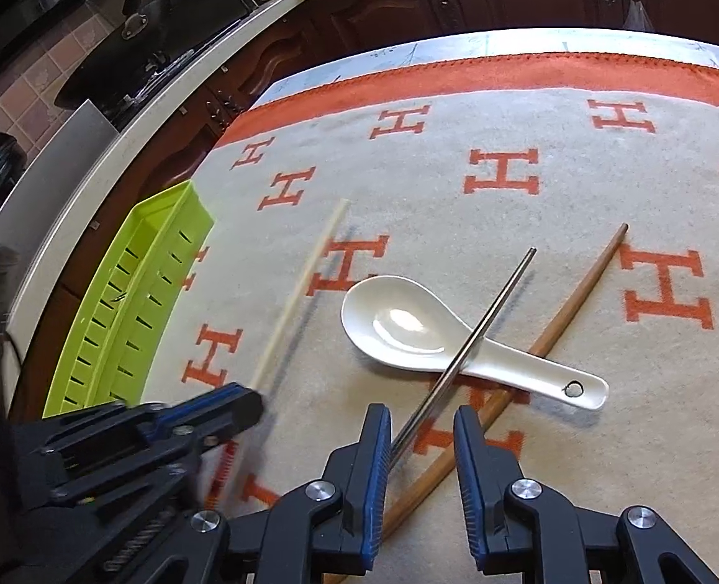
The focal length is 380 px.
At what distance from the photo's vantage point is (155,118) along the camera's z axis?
0.48m

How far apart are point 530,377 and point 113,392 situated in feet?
0.91

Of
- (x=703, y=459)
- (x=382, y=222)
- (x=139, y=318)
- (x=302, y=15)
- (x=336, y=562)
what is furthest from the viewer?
(x=302, y=15)

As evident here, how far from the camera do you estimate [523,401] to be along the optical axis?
14.2 cm

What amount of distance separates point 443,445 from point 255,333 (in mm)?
138

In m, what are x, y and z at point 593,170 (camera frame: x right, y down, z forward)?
(0.137, -0.077, 0.189)

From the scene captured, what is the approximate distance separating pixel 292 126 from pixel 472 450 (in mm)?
383

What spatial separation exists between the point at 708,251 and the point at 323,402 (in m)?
0.22

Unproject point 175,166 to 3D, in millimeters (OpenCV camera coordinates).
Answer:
(-309, -209, 552)

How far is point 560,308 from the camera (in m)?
0.15

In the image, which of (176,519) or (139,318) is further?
(139,318)

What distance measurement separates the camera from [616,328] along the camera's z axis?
0.456 ft

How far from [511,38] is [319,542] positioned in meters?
0.47

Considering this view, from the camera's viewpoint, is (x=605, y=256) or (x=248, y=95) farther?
(x=248, y=95)

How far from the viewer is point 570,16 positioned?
0.58 metres

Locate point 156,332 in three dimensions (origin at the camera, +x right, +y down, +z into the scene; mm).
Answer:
(-169, 30, 280)

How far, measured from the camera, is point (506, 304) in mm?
170

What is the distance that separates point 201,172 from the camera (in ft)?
1.42

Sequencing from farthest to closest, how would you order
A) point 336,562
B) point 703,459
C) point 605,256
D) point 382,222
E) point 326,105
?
point 326,105, point 382,222, point 605,256, point 703,459, point 336,562

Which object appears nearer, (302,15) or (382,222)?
(382,222)

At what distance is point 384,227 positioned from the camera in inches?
9.16

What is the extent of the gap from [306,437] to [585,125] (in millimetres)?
265

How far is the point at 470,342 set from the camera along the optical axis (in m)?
0.15
